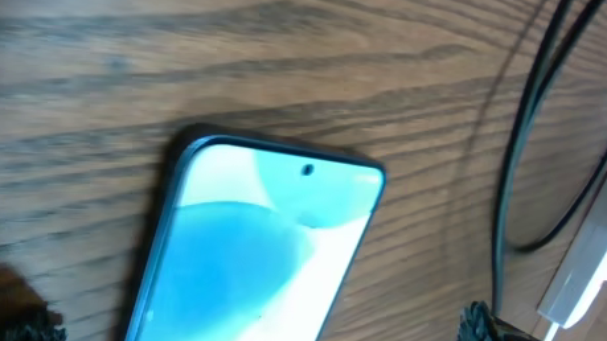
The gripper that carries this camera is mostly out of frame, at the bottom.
Prompt: From the camera's perspective on the wrist, up or down to point at the phone seen at x=269, y=204?
A. up B. down
Response: A

Prompt: How far laterally do the gripper fingers have to travel to be aligned with the phone seen at x=269, y=204, in meters?
Response: Right: 0.003 m

Prompt: What's the distance from my viewpoint to the phone seen at x=269, y=204?
A. 0.227 m B. 0.078 m C. 0.112 m D. 0.159 m
Response: C

